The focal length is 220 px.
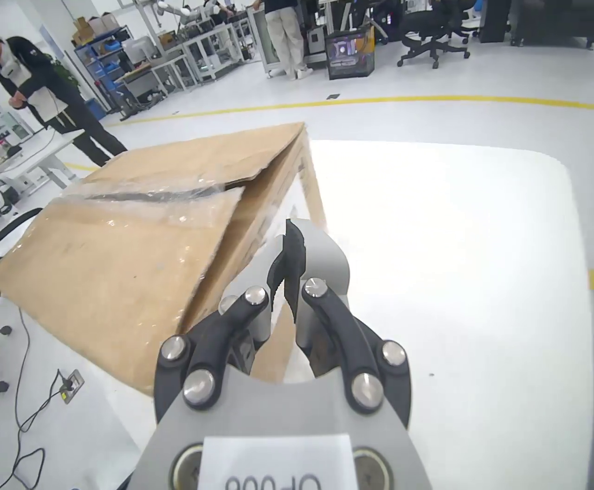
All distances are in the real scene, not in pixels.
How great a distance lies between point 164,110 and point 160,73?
1067 mm

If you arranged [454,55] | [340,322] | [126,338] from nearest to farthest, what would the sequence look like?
1. [340,322]
2. [126,338]
3. [454,55]

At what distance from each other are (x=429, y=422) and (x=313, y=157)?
0.457 metres

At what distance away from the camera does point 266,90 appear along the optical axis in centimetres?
297.8

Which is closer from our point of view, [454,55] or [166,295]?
[166,295]

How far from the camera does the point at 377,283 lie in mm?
266

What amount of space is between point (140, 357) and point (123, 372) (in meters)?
0.010

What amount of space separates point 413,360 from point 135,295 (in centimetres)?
24.2

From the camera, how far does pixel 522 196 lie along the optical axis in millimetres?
276

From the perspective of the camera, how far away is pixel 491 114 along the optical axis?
1401mm

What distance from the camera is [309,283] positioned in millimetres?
89

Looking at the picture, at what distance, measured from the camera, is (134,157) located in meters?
0.310

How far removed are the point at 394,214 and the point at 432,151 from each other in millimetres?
168

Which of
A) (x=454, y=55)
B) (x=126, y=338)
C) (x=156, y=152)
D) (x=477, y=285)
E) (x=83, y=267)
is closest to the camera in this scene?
(x=126, y=338)

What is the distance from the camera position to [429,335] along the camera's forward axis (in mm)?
216

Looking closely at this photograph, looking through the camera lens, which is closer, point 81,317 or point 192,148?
point 81,317

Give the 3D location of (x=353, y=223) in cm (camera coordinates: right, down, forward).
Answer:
(9.8, -2.3, 33.6)

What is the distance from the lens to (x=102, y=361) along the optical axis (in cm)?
11.4

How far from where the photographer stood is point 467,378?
18.5 cm

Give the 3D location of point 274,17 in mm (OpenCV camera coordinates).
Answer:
(-157, -2614, 2448)

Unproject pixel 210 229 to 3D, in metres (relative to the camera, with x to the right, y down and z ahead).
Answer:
(-0.053, -0.006, 0.150)

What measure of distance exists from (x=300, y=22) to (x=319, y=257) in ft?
12.297

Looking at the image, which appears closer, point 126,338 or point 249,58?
point 126,338
